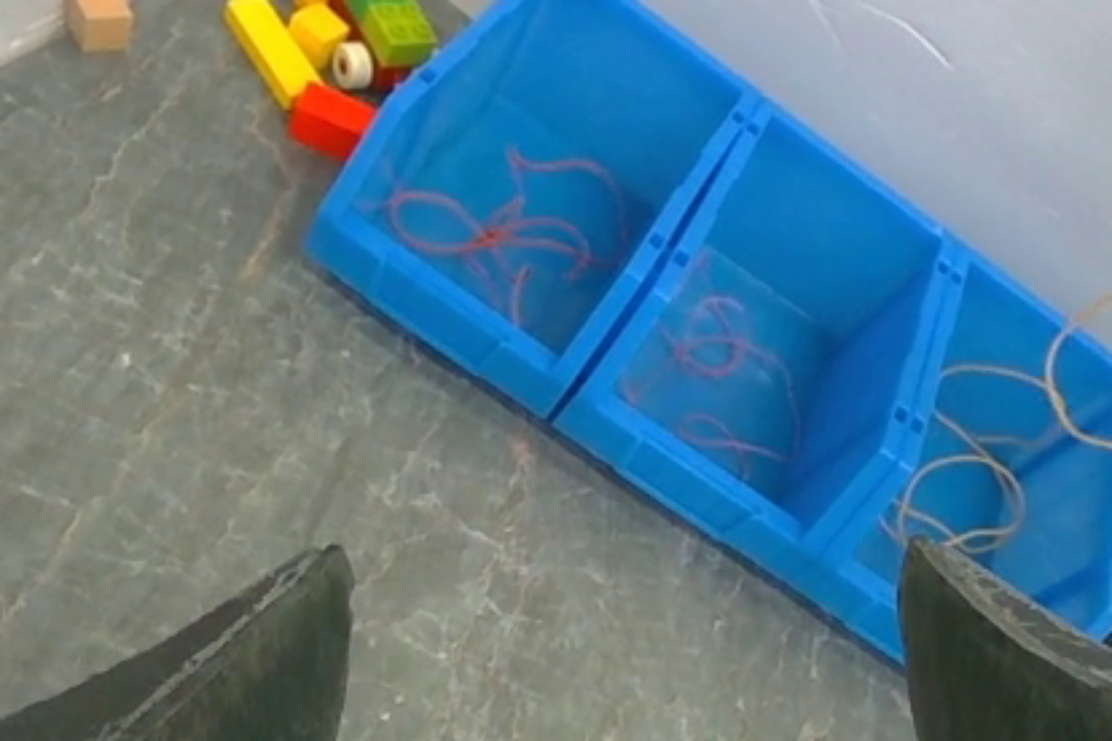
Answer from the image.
Is the blue bin @ [514, 197] narrow enough for the jaws at an opening of 9cm?
Options: Yes | No
No
i want the small wooden cube @ [95, 1] where the blue bin @ [514, 197] is. how far left/right, up/down and forward/back in camera terms?
Options: right 21cm; down 9cm; forward 10cm | right 21cm; up 9cm; forward 10cm | left 21cm; down 9cm; forward 10cm | left 21cm; up 9cm; forward 10cm
right 21cm; down 9cm; forward 10cm
